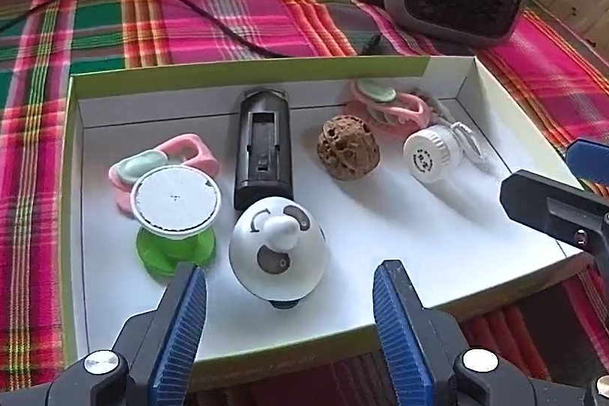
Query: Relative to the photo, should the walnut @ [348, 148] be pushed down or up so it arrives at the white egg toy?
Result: down
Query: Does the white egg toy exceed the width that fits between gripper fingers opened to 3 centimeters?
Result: yes
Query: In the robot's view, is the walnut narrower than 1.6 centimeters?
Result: no
